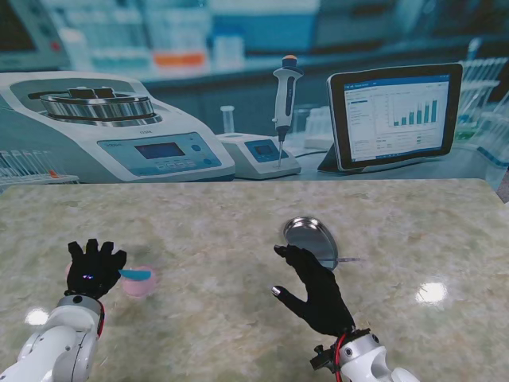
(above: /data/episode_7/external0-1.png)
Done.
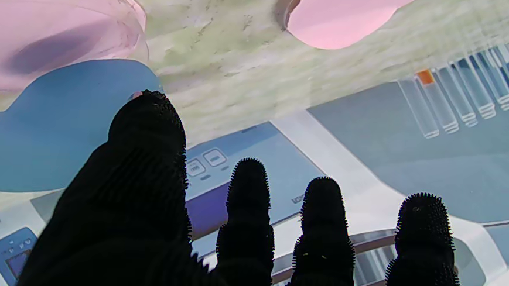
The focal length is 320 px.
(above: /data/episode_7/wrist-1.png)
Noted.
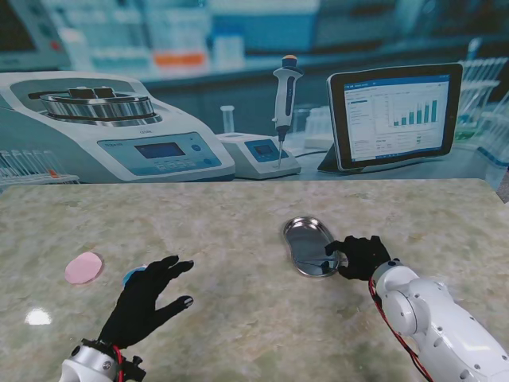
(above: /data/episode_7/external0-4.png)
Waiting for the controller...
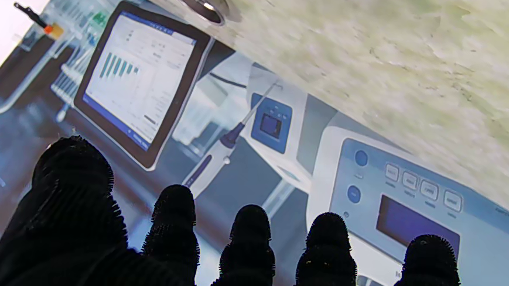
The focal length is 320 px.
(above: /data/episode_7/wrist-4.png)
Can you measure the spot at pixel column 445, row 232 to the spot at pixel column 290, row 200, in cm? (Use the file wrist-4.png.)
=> 26.4 cm
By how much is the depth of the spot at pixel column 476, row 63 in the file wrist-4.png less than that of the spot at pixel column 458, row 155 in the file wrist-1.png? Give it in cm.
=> 32.5 cm
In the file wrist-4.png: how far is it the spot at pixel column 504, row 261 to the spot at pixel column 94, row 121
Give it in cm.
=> 91.5 cm
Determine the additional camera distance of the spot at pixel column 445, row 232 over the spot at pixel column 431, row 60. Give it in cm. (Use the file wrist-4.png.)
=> 29.7 cm
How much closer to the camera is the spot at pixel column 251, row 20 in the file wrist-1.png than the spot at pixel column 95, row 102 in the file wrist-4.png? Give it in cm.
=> 68.3 cm
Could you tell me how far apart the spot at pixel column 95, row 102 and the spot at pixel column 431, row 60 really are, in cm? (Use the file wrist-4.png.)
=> 82.3 cm
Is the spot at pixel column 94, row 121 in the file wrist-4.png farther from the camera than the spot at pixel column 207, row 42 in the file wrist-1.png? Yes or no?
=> yes
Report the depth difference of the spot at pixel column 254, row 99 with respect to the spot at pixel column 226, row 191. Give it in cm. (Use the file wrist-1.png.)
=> -22.3 cm
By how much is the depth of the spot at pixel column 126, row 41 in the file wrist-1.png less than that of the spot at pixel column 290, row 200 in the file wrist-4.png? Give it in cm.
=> 48.7 cm
